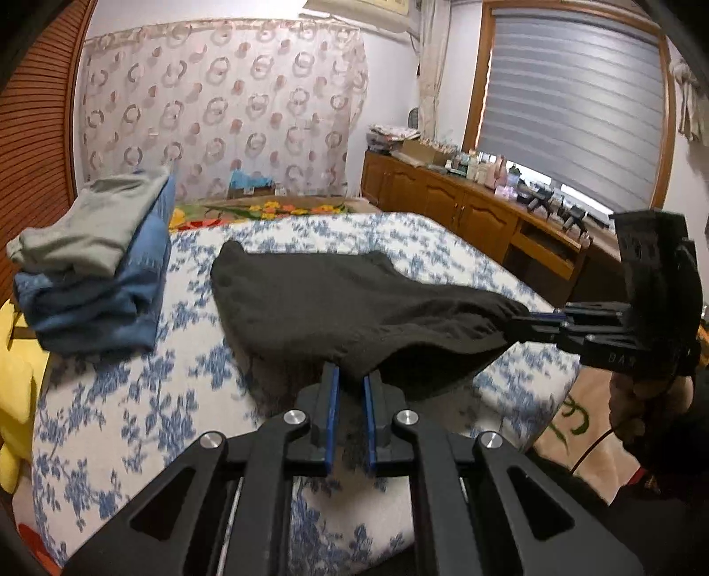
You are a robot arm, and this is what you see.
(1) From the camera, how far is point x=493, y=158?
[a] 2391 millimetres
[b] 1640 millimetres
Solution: b
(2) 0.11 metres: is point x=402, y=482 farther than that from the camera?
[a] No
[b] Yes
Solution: b
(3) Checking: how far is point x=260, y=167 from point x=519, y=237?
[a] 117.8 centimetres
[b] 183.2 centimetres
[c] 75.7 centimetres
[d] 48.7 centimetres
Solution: b
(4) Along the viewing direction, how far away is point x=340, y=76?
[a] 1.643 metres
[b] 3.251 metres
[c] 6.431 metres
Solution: a
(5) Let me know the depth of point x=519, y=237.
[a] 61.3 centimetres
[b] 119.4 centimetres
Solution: b
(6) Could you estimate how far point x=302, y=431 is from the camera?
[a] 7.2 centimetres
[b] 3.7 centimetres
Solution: a
